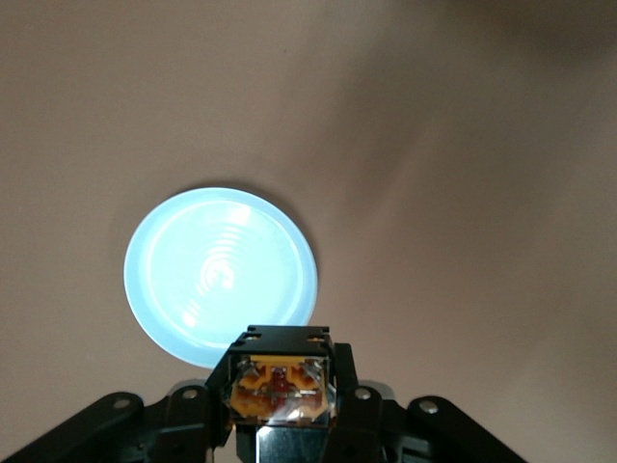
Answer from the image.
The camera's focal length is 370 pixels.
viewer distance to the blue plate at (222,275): 37.0 centimeters
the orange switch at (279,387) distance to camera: 12.4 centimeters
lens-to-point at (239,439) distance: 12.0 centimeters
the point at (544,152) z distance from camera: 35.6 centimeters
